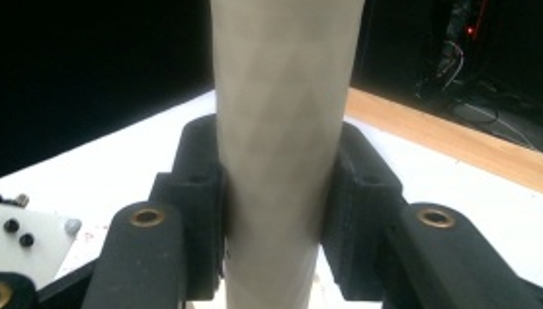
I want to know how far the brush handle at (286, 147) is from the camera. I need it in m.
Approximately 0.076 metres
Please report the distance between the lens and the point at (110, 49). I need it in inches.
Approximately 41.7 inches
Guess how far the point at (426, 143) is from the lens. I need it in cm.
Approximately 45.5 centimetres
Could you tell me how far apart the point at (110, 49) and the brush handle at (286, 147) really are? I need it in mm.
Approximately 1104 millimetres
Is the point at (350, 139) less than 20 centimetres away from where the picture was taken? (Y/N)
Y
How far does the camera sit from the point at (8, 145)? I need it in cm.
Approximately 92.7 centimetres
